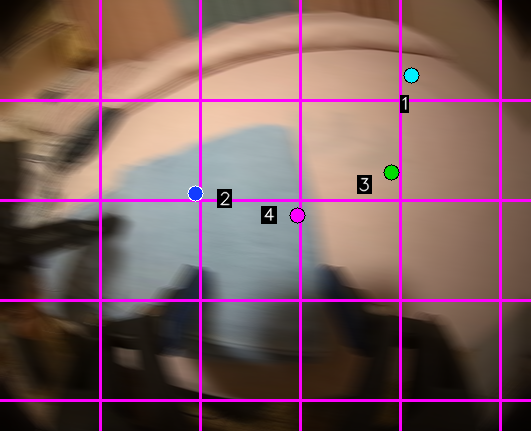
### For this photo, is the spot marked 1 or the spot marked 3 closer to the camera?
The spot marked 3

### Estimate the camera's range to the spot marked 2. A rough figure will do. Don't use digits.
Sixteen centimetres

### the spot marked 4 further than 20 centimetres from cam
Nope

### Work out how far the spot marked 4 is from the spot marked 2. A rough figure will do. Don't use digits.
Nine centimetres

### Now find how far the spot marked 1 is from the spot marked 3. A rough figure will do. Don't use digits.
Thirty-two centimetres

